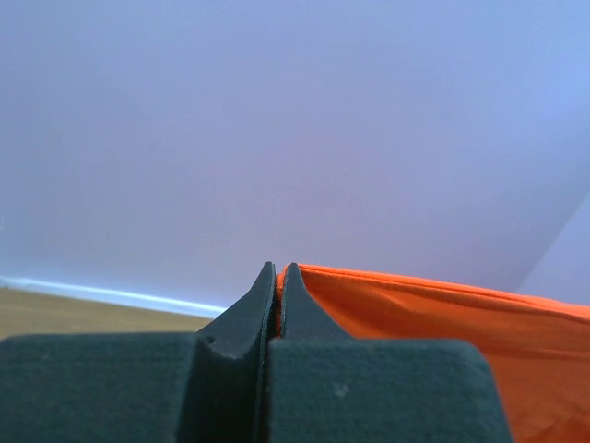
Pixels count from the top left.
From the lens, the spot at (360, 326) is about 15.6 cm away.
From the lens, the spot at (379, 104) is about 64.3 cm away.
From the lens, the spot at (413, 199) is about 75.1 cm away.
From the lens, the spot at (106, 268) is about 71.8 cm away.
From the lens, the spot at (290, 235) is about 74.7 cm away.
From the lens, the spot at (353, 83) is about 61.9 cm away.
